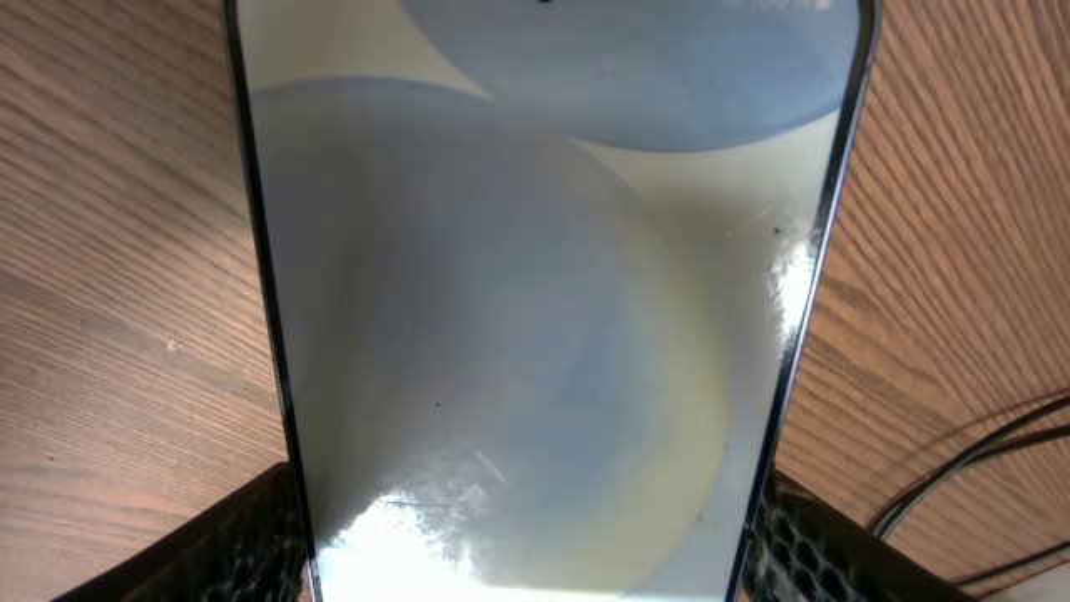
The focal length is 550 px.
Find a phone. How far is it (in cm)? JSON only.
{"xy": [547, 169], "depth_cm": 6.6}
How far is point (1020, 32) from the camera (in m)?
0.16
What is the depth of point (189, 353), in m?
0.20
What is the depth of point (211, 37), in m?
0.14
